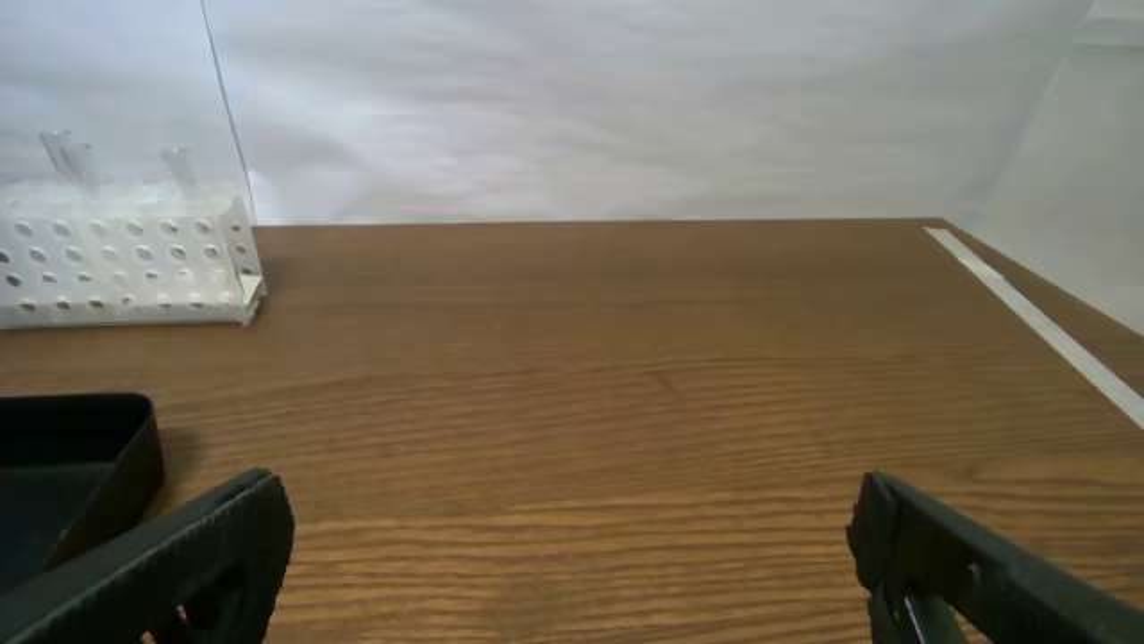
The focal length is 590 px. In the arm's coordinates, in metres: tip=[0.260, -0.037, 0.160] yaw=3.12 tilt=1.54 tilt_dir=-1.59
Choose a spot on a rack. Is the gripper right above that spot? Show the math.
Rack: pixel (124, 269)
Going straight down, the gripper lands: below the image
Error right in the image: about -0.311 m
Error up in the image: about 0.290 m
Image right, in the arm's axes = (cos(yaw), sin(yaw)) = (cos(3.12), sin(3.12)) = (-1.000, 0.022)
Image up, in the arm's axes = (-sin(yaw), cos(yaw)) = (-0.022, -1.000)
Move = error right * image right + error up * image up = -0.311 * (-1.000, 0.022) + 0.290 * (-0.022, -1.000) = (0.305, -0.297) m
Goal = tip + move = (0.260, -0.037) + (0.305, -0.297) = (0.565, -0.334) m
Length of the move = sqrt(0.305^2 + (-0.297)^2) = 0.426 m
Lined up (within 0.02 m)? 0.426 >= 0.02, so no
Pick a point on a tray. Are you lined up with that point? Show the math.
Tray: pixel (74, 455)
Going straight down, the gripper lands: below the image
Error right in the image: about -0.266 m
Error up in the image: about 0.159 m
Image right, in the arm's axes = (cos(yaw), sin(yaw)) = (cos(3.12), sin(3.12)) = (-1.000, 0.022)
Image up, in the arm's axes = (-sin(yaw), cos(yaw)) = (-0.022, -1.000)
Move = error right * image right + error up * image up = -0.266 * (-1.000, 0.022) + 0.159 * (-0.022, -1.000) = (0.263, -0.165) m
Goal = tip + move = (0.260, -0.037) + (0.263, -0.165) = (0.523, -0.202) m
Length of the move = sqrt(0.263^2 + (-0.165)^2) = 0.310 m
Lined up (within 0.02 m)? 0.310 >= 0.02, so no
